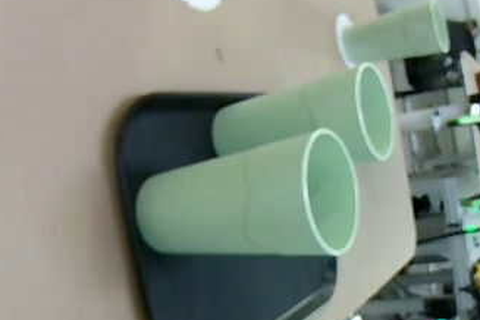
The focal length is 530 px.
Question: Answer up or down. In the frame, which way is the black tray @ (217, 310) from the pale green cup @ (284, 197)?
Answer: Down.

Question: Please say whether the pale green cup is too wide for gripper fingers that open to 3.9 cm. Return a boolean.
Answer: True

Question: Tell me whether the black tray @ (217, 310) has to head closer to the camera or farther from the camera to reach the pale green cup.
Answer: Closer.

